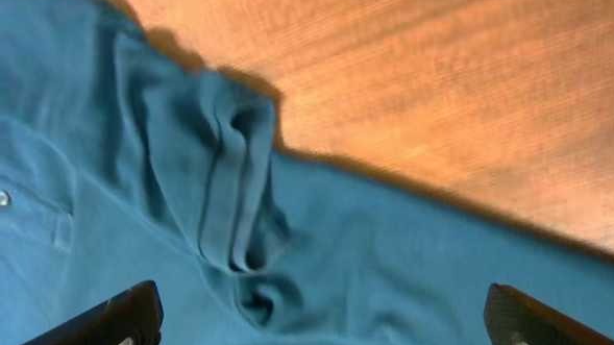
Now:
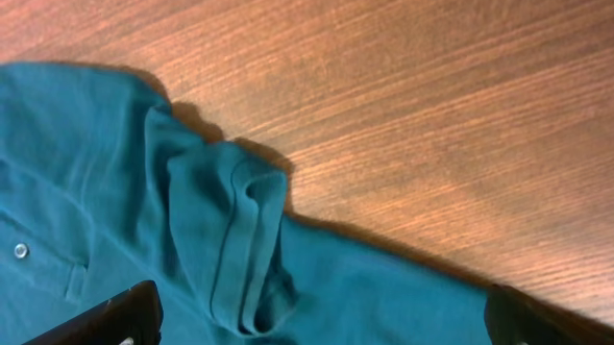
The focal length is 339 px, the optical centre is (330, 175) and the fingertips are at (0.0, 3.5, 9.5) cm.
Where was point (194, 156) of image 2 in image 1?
[173, 87]
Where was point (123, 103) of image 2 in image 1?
[89, 28]
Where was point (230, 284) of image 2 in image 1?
[219, 222]
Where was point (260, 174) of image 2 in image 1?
[245, 104]
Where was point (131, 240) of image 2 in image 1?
[112, 179]
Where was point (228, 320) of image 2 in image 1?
[219, 259]
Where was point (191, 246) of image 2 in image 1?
[175, 183]
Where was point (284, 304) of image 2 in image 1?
[276, 242]
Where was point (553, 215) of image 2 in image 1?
[566, 140]
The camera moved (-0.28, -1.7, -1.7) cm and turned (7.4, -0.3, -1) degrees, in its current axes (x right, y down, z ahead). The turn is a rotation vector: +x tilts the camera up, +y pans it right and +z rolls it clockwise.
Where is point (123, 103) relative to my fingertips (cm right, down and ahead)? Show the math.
In image 1: (89, 28)
Lens distortion: small
Corrected for the turn = (89, 28) rotated by (-7.4, 0.3, 1) degrees = (105, 74)
Parallax in y = 74 - 103 = -29 px
Pixels from centre = 74 - 175 = -101 px
Depth = (focal length × move down - pixels from centre × move ahead) / parallax = (339 × (-1.7) - (-101) × (-1.7)) / (-29) = (-576.3 - 171.7) / (-29) = -748 / (-29) = 25.8 cm
Right of the camera = (x - centre x) × depth / focal length = (123 - 330) × 25.8 / 339 = -15.8 cm
Down from the camera = (y - centre y) × depth / focal length = (103 - 175) × 25.8 / 339 = -5.5 cm
Offset = (right, down, depth) - fingertips = (-15.8, -5.5, 25.8) - (0.0, 3.5, 9.5) = (-15.8, -9.0, 16.3) cm
Is that point where the fingertips would close? no
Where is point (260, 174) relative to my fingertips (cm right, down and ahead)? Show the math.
In image 1: (245, 104)
Lens distortion: small
Corrected for the turn = (245, 104) rotated by (-7.4, 0.3, 1) degrees = (249, 147)
Parallax in y = 147 - 174 = -27 px
Pixels from centre = 147 - 175 = -28 px
Depth = (focal length × move down - pixels from centre × move ahead) / parallax = (339 × (-1.7) - (-28) × (-1.7)) / (-27) = (-576.3 - 47.6) / (-27) = -623.9 / (-27) = 23.1 cm
Right of the camera = (x - centre x) × depth / focal length = (260 - 330) × 23.1 / 339 = -4.8 cm
Down from the camera = (y - centre y) × depth / focal length = (174 - 175) × 23.1 / 339 = -0.1 cm
Offset = (right, down, depth) - fingertips = (-4.8, -0.1, 23.1) - (0.0, 3.5, 9.5) = (-4.8, -3.6, 13.6) cm
Is that point where the fingertips would close? no
